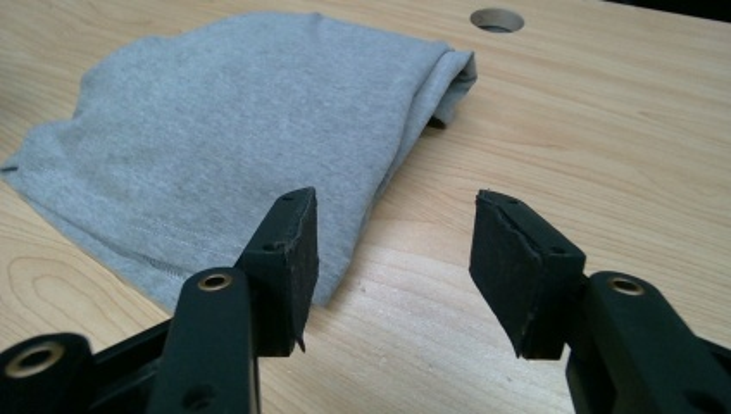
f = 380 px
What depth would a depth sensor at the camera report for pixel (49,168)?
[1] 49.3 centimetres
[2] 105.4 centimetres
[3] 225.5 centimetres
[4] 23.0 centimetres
4
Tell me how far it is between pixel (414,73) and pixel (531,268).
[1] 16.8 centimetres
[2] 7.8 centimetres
1
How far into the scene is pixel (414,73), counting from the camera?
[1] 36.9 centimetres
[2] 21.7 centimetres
2
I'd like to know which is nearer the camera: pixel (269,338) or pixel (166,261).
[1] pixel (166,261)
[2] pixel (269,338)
2
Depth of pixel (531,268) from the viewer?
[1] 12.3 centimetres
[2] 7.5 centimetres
2
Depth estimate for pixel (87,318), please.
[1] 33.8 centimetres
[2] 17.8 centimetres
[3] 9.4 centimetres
2
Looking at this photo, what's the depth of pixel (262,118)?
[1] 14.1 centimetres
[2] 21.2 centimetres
2
